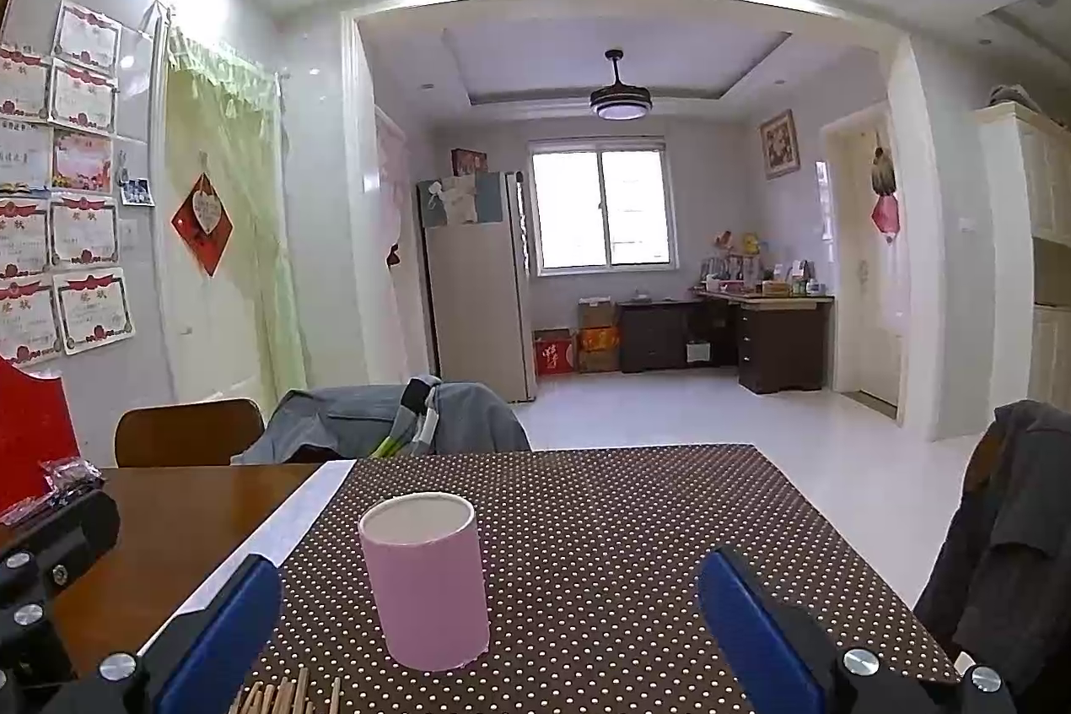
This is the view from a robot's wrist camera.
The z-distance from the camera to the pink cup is 36.3 centimetres.
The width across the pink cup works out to 8.5 centimetres.
